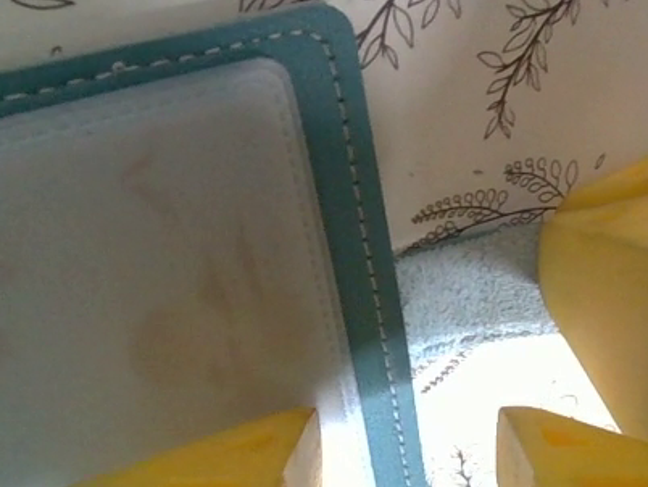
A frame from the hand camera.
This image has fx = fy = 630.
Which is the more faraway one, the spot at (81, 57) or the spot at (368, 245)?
The spot at (368, 245).
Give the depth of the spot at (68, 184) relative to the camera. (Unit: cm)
7.5 cm.
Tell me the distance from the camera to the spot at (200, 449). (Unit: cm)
8.0 cm.
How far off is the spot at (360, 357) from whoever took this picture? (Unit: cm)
10.0 cm.
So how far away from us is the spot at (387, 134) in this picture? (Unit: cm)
9.2 cm.
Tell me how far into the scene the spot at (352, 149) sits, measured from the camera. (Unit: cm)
8.7 cm.
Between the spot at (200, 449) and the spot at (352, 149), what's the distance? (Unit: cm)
4.3 cm.
